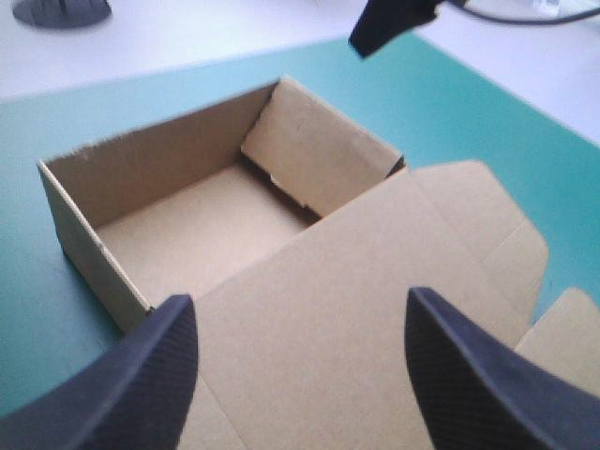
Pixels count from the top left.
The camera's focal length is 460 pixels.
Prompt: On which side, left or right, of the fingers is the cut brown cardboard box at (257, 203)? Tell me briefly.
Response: Going by the photo, left.

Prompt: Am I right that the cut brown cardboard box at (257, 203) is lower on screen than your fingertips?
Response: No.

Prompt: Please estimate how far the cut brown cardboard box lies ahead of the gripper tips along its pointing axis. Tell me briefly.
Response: About 39.3 cm.

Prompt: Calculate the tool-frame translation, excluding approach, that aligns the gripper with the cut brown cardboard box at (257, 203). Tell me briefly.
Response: Move 4.3 cm left and 11.8 cm down.

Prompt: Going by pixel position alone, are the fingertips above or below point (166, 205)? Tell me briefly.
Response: The fingertips appear below point (166, 205) in the picture.

